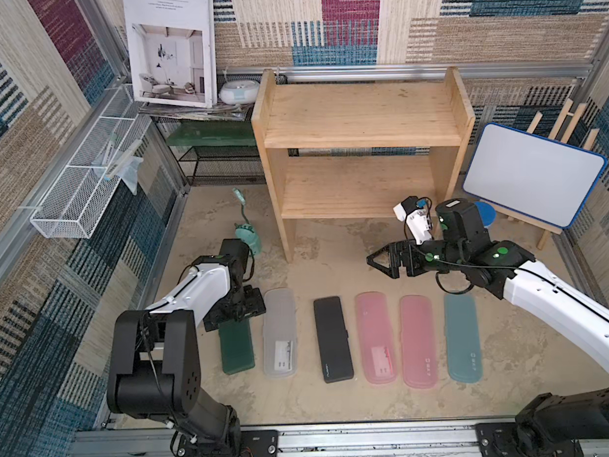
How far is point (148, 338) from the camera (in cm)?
49.7
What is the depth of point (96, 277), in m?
0.846
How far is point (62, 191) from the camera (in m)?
0.705
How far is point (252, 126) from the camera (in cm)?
67.0
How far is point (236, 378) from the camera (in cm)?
84.6
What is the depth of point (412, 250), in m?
0.680
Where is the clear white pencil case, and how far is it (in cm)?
(280, 335), 89.4 cm
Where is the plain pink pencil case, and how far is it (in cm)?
(417, 329), 91.0 cm
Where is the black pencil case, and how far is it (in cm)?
(335, 348), 86.4 cm
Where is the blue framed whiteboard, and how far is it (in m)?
(505, 157), 0.969 m
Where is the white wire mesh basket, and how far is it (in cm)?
(73, 208), 71.5 cm
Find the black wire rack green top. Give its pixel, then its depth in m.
(206, 151), 1.165 m
